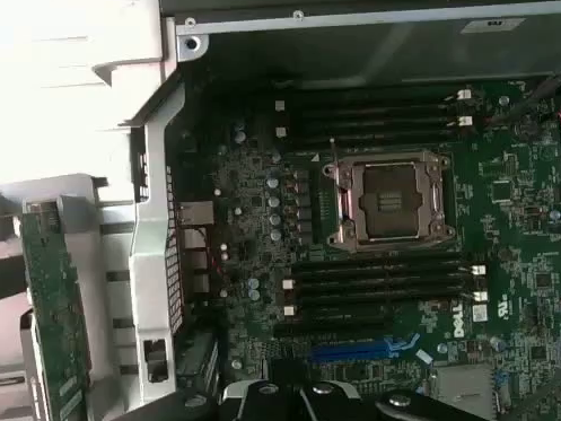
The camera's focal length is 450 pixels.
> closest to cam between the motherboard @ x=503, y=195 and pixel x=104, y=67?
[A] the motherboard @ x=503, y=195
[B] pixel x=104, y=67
B
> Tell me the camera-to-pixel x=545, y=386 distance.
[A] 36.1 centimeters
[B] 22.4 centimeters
A
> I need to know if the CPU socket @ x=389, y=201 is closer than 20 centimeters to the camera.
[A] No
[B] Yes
A
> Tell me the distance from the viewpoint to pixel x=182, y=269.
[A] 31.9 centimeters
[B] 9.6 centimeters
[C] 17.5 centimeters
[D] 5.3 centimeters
A
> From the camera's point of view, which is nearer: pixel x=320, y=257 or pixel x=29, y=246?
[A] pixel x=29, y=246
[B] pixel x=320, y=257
A
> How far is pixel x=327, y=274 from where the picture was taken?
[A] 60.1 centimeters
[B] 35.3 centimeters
B
